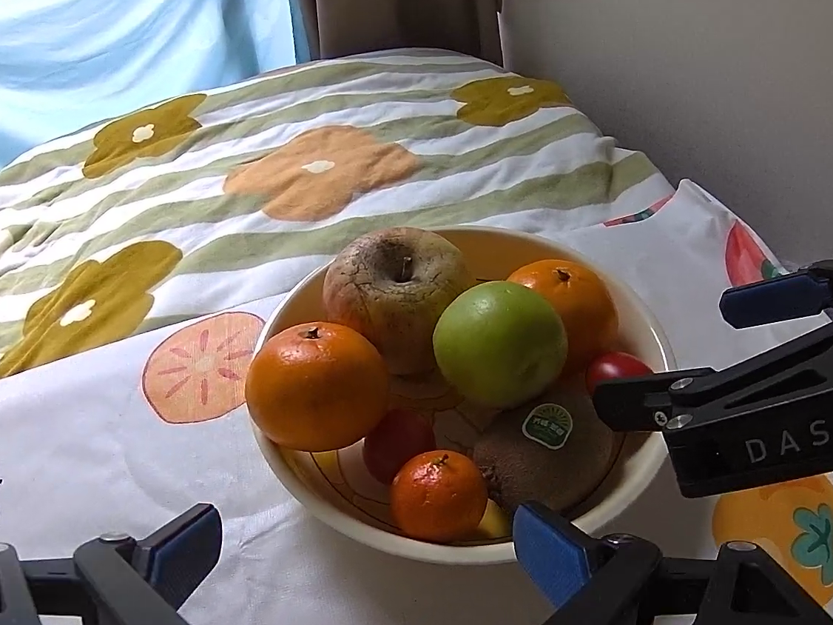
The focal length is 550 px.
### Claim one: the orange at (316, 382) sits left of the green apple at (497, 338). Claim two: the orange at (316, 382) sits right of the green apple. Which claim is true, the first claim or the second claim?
the first claim

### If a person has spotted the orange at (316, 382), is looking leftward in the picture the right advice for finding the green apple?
no

